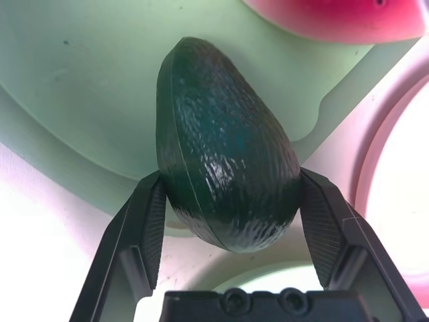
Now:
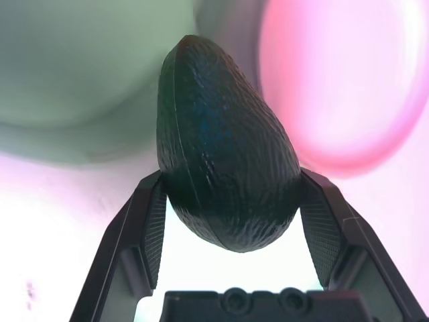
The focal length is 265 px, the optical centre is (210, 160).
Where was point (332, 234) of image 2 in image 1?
on the gripper
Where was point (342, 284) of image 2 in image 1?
on the gripper
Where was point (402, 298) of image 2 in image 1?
on the gripper
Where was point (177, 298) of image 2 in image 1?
on the gripper
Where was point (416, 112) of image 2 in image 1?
out of view
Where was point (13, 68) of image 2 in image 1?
[123, 113]
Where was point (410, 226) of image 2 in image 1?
out of view
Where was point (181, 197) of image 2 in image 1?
on the gripper
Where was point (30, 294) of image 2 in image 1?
out of view
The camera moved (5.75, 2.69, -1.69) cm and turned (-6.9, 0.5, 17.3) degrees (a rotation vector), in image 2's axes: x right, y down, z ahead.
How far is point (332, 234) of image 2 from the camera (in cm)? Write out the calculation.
In image 1: it moves with the camera, so can't triangulate
Estimated depth: about 9.5 cm
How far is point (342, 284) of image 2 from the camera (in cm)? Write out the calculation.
In image 1: it moves with the camera, so can't triangulate
Estimated depth: about 9.3 cm
